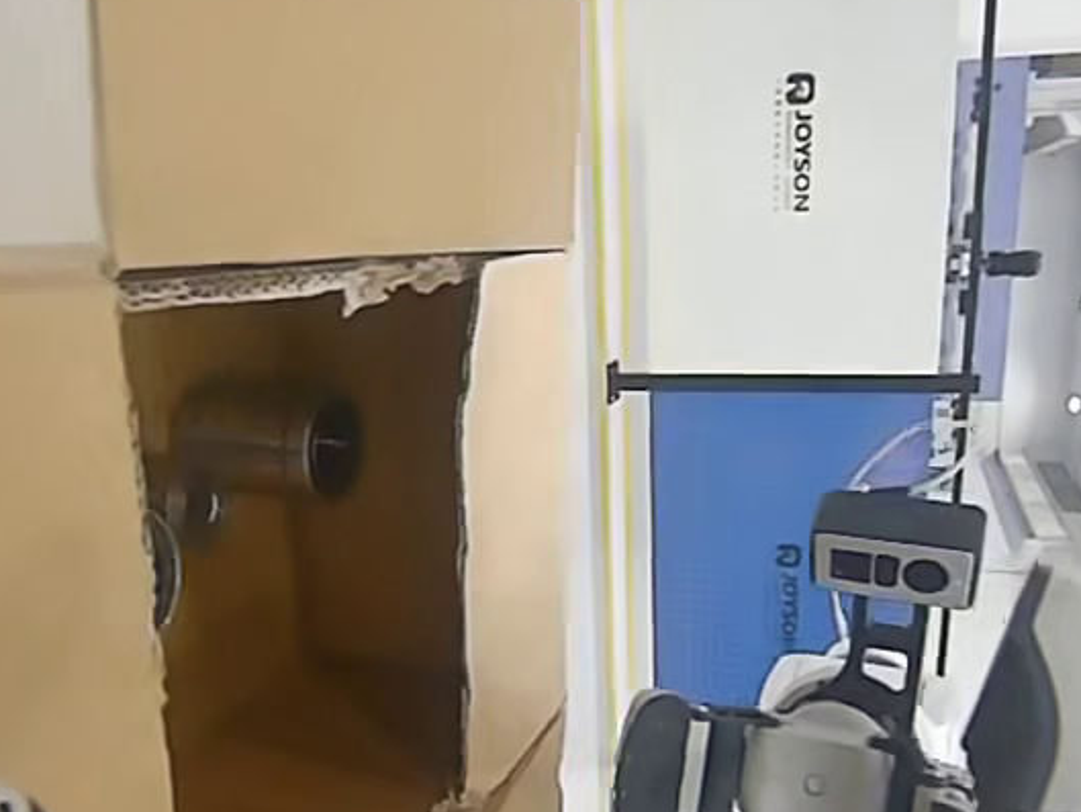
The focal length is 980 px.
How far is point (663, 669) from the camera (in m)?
3.57
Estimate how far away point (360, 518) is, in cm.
49.0
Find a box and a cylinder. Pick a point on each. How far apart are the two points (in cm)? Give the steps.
Box: at (309, 792), depth ≈ 42.1 cm
Cylinder: at (246, 432), depth ≈ 41.6 cm
Gap in the image plane ≈ 15.6 cm
Depth gap = 42.1 - 41.6 = 0.5 cm
Total distance = sqrt(gap in the image plane^2 + depth gap^2) = sqrt(15.6^2 + 0.5^2) = 15.6 cm
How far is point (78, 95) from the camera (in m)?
0.36
